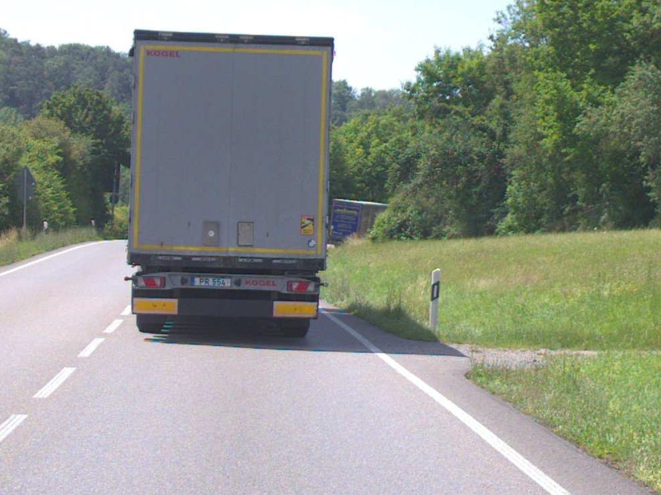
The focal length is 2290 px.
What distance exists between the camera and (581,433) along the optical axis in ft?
57.4

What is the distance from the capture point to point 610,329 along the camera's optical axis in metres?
32.2

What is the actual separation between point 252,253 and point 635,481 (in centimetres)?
1457

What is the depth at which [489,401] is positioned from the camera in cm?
2072

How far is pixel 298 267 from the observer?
1127 inches

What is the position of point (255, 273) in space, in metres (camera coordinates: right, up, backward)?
(-1.05, -0.36, -32.05)

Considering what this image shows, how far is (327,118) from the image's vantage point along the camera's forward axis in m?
28.6

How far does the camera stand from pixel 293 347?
29100 millimetres

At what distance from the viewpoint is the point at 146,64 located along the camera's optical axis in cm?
2810

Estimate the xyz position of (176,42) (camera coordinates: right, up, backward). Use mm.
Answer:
(-1912, 2532, -28459)

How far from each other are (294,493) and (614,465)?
3054 millimetres

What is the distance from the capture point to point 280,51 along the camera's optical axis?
3057 cm

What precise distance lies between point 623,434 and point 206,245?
40.6ft

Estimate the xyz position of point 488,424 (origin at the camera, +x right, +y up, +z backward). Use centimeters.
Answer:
(127, -141, -1841)

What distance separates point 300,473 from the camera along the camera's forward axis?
47.0 feet
